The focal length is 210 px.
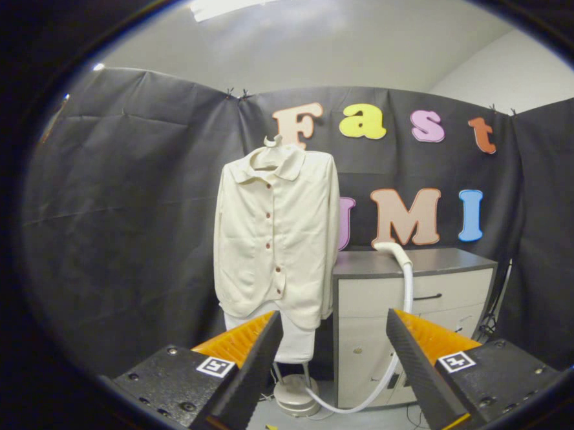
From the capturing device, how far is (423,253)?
0.661 meters

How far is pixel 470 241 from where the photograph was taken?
0.751 m

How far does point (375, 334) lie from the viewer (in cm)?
50.1

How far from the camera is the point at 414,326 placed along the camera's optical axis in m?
0.098

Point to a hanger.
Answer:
(272, 144)

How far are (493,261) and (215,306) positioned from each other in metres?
1.056

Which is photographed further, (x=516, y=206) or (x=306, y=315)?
(x=516, y=206)

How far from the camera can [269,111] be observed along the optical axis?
1006 millimetres

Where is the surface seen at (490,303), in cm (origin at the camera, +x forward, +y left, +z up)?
(72.0, -121.1, -62.3)

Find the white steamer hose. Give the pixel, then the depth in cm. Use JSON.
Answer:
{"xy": [409, 288], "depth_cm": 44.5}

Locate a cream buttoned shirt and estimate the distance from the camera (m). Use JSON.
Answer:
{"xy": [276, 238], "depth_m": 0.623}

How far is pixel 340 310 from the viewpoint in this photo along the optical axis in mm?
529

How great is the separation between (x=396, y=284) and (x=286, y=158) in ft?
1.724

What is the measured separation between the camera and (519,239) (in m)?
0.619

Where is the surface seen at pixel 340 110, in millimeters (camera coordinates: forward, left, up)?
(922, -234, 614)

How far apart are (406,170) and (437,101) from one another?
0.571 metres

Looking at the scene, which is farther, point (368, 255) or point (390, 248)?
point (368, 255)

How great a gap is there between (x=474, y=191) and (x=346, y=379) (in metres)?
1.157

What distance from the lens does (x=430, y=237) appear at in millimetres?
815

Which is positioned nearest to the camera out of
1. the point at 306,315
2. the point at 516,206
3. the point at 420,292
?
the point at 420,292
